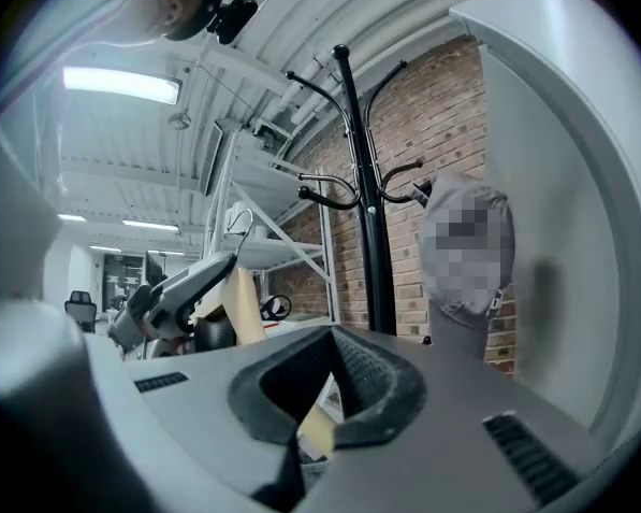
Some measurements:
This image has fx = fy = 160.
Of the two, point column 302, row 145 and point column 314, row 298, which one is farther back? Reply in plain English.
Of the pair point column 302, row 145 and point column 314, row 298, the one farther out is point column 302, row 145.
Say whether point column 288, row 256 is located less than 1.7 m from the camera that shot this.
Yes
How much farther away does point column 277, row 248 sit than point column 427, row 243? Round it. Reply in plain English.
Depth-wise, point column 277, row 248 exceeds point column 427, row 243 by 0.70 m.
